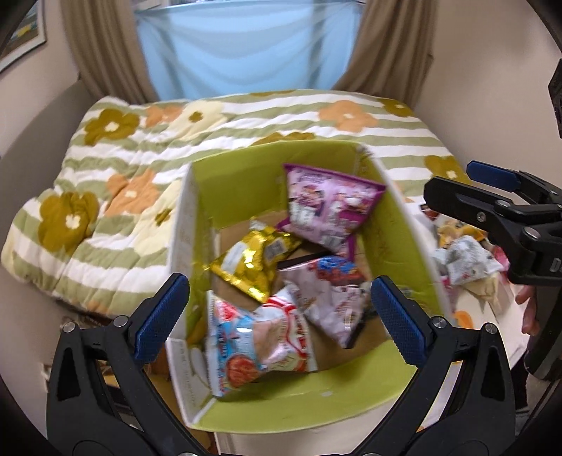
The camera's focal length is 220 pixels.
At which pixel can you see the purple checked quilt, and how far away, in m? I don't see a purple checked quilt.
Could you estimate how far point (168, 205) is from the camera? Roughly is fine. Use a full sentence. The camera depth at point (168, 205) is 0.60 m.
